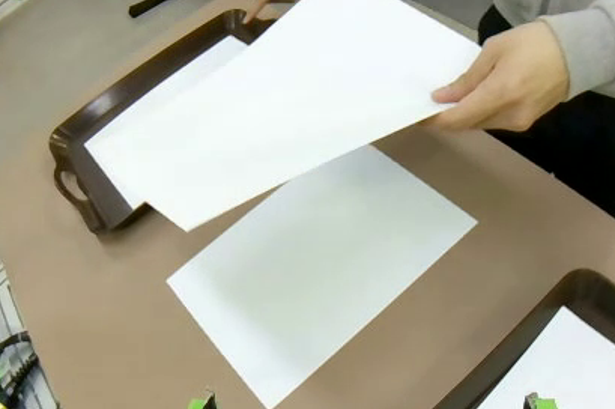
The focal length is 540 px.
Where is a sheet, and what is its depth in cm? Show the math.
Pixel: (328, 250)
Endpoints: (218, 346), (409, 175)
Span in the image = sqrt((409 - 218)^2 + (346 - 175)^2) = 256 px
Actual span ≈ 29.0 cm
Depth = focal length * actual span / span in the image = 540 * 29.0 / 256 = 61.2 cm
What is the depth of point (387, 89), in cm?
42.8
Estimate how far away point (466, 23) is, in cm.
212.9
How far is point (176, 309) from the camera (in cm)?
58.1
